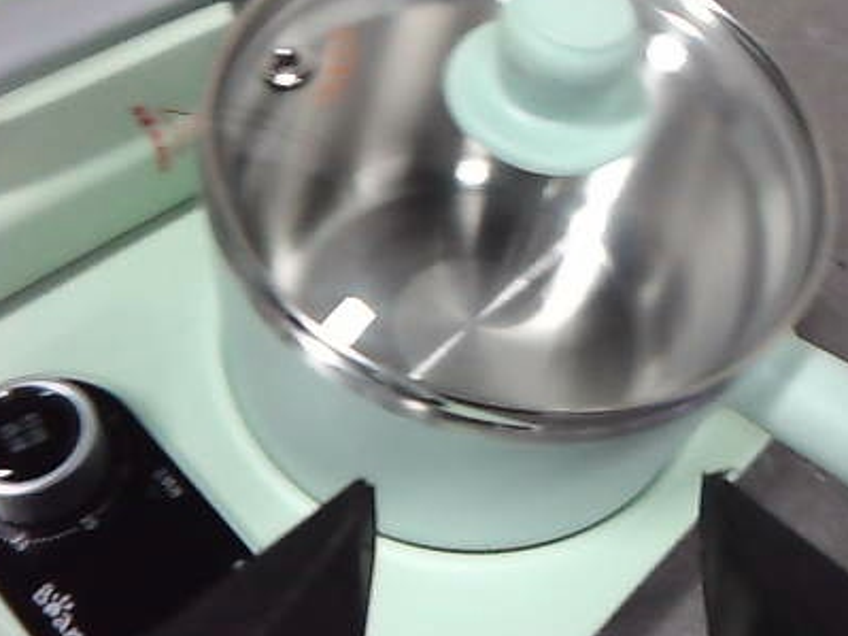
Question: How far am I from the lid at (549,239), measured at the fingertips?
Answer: Approximately 17 cm.

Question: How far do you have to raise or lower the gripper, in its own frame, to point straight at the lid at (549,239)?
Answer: 2 cm down.

